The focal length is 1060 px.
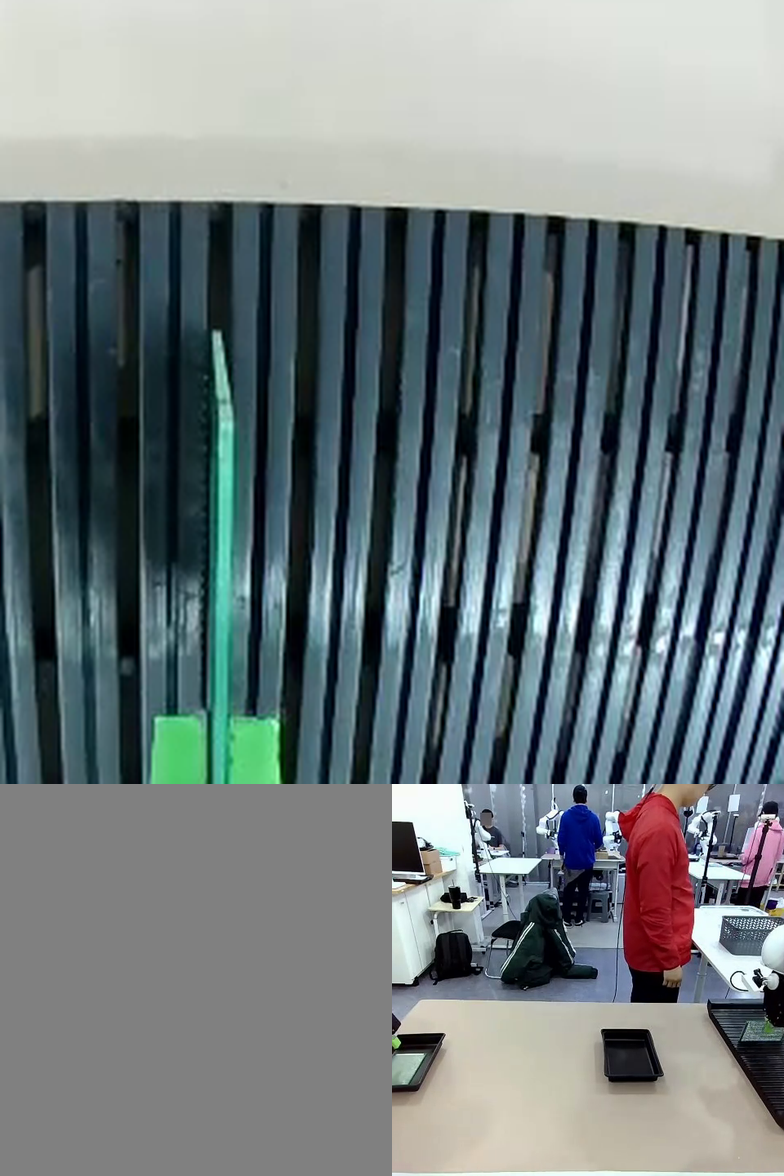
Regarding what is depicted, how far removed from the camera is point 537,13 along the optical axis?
0.21m

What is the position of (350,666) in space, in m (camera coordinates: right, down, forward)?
(-0.007, 0.053, 0.199)

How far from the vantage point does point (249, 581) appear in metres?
0.19

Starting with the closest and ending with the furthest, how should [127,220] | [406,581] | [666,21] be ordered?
[127,220] → [406,581] → [666,21]

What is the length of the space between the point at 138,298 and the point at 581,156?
10.1cm

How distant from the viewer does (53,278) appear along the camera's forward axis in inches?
6.63

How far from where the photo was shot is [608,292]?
0.20m

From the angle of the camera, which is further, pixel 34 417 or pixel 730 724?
pixel 730 724

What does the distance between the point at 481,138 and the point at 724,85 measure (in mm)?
63

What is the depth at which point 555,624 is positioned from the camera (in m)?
0.21

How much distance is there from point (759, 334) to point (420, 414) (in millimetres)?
77

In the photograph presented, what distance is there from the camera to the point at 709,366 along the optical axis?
21.4 cm

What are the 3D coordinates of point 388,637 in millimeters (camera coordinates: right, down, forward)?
(0, 47, 199)

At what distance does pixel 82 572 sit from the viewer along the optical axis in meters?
0.18

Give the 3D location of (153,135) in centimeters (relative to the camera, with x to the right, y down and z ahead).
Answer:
(-4.4, -4.9, 19.1)

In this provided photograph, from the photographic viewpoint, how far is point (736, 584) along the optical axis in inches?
8.93

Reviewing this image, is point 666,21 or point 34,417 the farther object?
point 666,21

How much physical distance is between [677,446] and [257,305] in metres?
0.09

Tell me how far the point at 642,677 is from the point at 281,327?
0.11m

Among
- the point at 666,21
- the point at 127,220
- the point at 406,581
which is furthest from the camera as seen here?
the point at 666,21

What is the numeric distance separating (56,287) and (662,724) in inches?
6.36

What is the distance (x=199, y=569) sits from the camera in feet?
0.61

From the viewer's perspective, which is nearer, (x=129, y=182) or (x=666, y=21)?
(x=129, y=182)
